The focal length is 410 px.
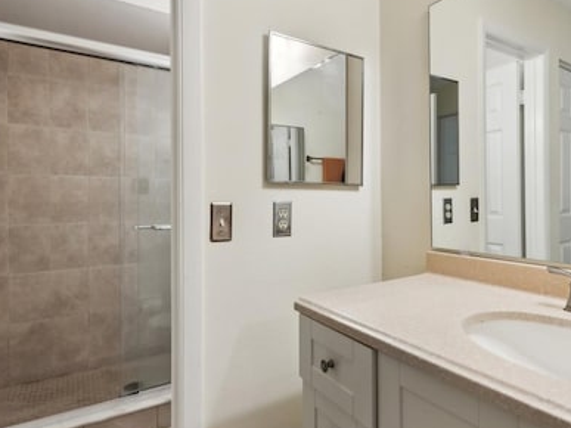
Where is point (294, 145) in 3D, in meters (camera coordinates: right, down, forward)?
(0.04, -0.24, 1.42)

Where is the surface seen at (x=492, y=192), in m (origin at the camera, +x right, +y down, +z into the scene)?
(0.67, -0.07, 1.26)

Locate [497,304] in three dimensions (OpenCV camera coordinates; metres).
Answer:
(0.55, 0.23, 1.00)

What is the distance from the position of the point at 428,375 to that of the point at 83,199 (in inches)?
99.1

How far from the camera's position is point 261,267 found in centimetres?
139

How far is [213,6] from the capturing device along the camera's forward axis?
50.2 inches

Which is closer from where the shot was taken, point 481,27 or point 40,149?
point 481,27

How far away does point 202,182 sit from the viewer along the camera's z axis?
1277 mm

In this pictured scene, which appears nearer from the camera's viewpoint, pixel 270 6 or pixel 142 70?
pixel 270 6

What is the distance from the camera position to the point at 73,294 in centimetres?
273

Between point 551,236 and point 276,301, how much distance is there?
0.87 m

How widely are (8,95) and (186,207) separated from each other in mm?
1902

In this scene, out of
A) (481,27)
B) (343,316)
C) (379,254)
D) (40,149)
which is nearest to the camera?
(343,316)

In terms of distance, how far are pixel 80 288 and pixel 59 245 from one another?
0.29 meters

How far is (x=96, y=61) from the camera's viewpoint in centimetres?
268

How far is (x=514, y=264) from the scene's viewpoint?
1.15 meters

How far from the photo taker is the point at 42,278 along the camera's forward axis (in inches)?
105

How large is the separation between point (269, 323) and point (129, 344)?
1.54 m

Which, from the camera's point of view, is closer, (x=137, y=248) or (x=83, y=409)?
(x=83, y=409)

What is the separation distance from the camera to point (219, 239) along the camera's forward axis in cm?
131

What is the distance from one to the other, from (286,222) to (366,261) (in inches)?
16.0

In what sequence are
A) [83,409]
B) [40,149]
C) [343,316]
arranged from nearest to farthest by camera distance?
[343,316]
[83,409]
[40,149]

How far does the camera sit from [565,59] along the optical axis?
1035mm
